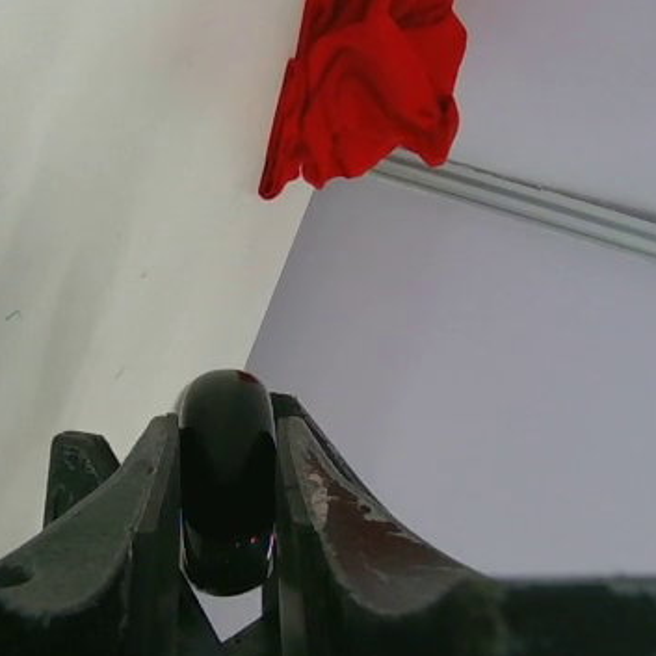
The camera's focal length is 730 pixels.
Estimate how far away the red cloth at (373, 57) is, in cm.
53.7
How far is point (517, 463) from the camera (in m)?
0.761
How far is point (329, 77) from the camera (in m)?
0.523
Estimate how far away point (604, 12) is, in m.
0.540
